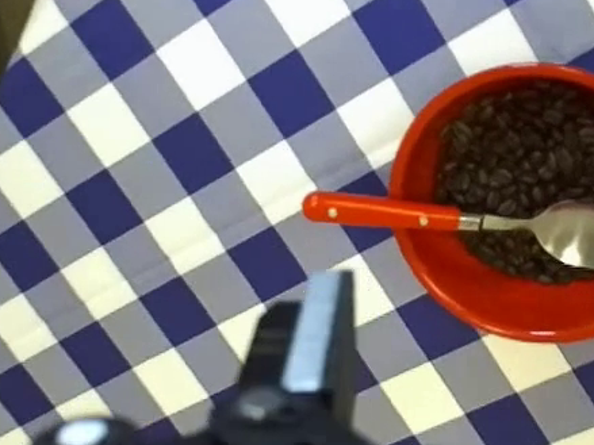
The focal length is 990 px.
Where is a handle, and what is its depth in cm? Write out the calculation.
Pixel: (329, 208)
Edges: (304, 205), (460, 220)
Apparent span = sqrt((460 - 304)^2 + (220 - 205)^2) = 157 px
Real span: about 8.8 cm
Depth = focal length * real span / apparent span = 990 * 8.8 / 157 = 55.5 cm
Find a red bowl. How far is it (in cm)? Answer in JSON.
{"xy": [521, 310], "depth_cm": 60.4}
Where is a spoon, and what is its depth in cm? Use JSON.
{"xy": [587, 236], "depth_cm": 56.7}
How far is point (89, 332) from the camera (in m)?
0.719
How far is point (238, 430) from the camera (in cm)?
11.0
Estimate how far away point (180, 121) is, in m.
0.632
